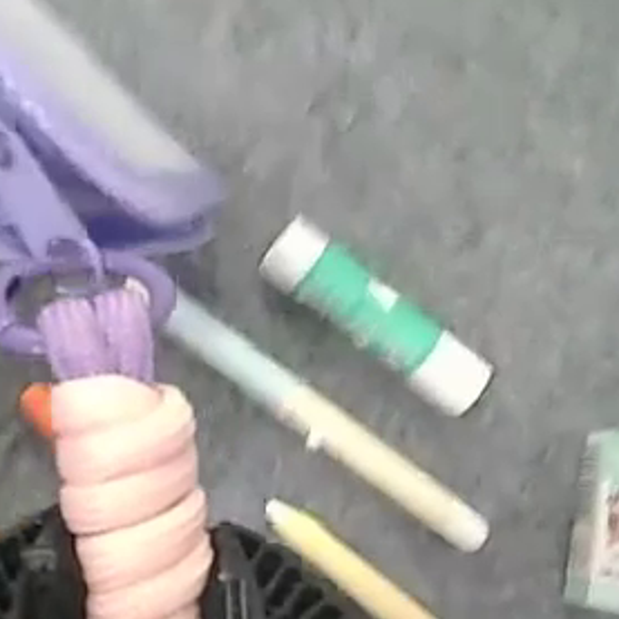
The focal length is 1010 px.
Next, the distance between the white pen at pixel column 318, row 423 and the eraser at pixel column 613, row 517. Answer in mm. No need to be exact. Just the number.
103
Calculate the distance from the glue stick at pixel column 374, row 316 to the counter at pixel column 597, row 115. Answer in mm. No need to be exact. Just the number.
119
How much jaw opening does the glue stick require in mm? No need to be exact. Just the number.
21
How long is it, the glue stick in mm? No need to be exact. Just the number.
86
